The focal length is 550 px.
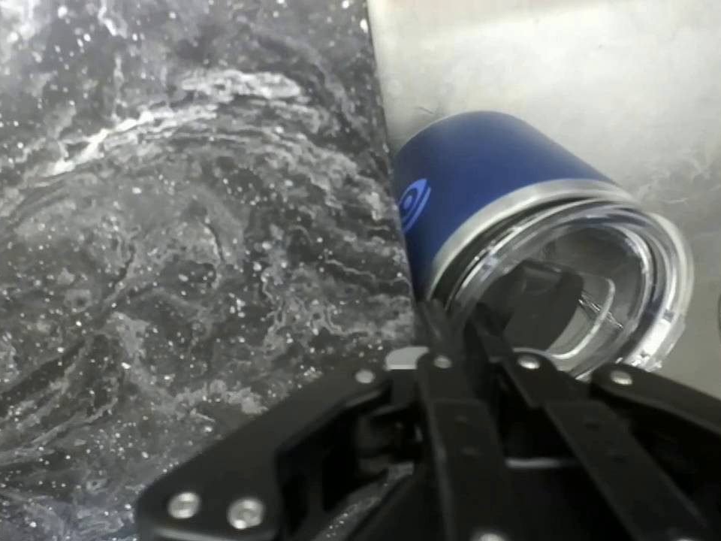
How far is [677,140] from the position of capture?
310 mm

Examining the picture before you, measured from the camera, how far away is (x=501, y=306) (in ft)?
0.561

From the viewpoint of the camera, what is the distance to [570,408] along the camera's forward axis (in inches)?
4.02

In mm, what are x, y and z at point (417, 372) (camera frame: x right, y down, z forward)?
(13, 23, 125)

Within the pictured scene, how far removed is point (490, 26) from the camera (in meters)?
0.286

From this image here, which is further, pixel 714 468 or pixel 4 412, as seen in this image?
pixel 4 412

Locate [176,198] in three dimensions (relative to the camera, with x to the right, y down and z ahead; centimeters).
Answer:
(-5.5, -2.2, 16.5)

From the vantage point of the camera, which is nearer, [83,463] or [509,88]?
[83,463]

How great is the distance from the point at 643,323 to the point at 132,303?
16.6 cm

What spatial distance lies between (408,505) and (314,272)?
0.318ft

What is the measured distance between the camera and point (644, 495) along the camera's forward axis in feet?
0.255

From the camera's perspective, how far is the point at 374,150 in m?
0.164

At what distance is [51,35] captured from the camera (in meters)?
0.152

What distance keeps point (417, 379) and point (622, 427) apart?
0.042 meters

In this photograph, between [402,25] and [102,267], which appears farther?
[402,25]

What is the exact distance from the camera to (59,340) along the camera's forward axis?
0.576 feet

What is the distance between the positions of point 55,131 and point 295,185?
0.070 meters
